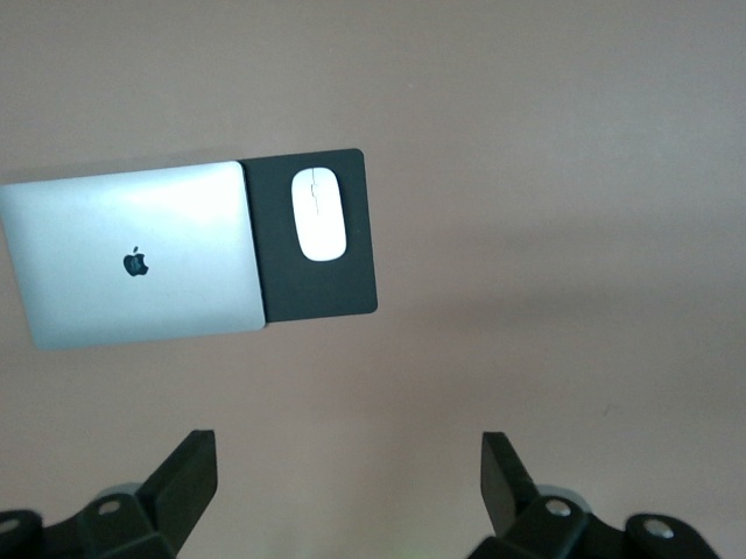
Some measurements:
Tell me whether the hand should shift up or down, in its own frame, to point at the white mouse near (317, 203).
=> Up
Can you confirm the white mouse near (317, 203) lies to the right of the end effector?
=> No
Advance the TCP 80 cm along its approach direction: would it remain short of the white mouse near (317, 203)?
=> No
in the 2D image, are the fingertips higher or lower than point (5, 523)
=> Higher
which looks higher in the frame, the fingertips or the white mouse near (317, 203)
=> The white mouse near (317, 203)
